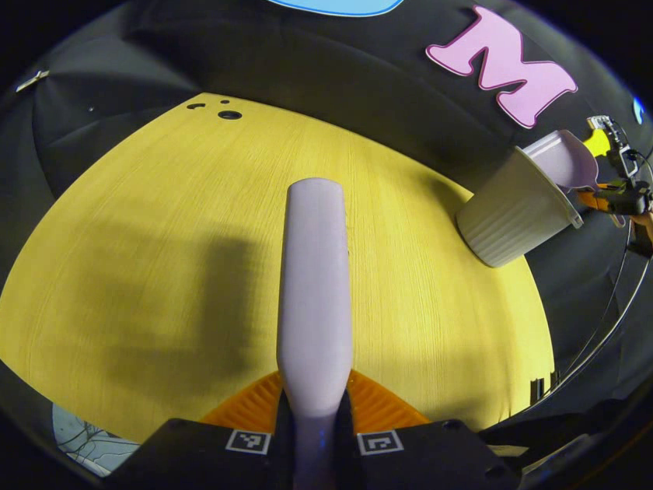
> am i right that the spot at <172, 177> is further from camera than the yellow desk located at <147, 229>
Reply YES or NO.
YES.
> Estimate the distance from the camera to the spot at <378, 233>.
Roughly 38.2 cm.
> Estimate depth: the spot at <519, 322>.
Roughly 42.3 cm.
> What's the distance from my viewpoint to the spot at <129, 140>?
Roughly 29.5 cm.
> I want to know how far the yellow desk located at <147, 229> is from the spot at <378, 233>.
Best guess: 32.2 cm.
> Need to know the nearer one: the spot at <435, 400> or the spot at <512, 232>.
That would be the spot at <435, 400>.
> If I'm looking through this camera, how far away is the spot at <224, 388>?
Its depth is about 16.7 cm.
